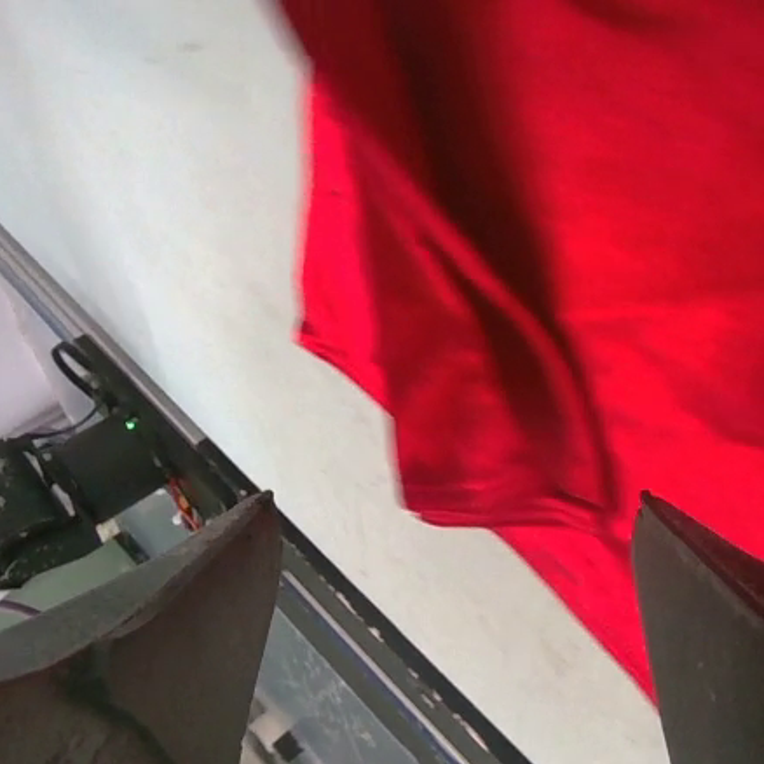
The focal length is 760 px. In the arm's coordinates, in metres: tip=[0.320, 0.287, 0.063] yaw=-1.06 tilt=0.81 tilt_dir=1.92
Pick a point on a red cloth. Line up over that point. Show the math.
Red cloth: at (752, 253)
Where the gripper would land: (611, 387)
Gap right in the picture ~ 0.022 m
Gap up in the picture ~ 0.046 m
Picture right, in the arm's axes = (cos(yaw), sin(yaw)) = (cos(-1.06), sin(-1.06)) = (0.489, -0.872)
Picture up, in the arm's axes = (-sin(yaw), cos(yaw)) = (0.872, 0.489)
Move = gap right * picture right + gap up * picture up = 0.022 * (0.489, -0.872) + 0.046 * (0.872, 0.489) = (0.051, 0.003) m
Target = tip + move = (0.320, 0.287) + (0.051, 0.003) = (0.371, 0.290) m
Distance to move = sqrt(0.051**2 + 0.003**2) = 0.051 m
Lined up before the move (within 0.02 m)? 0.051 >= 0.02, so no
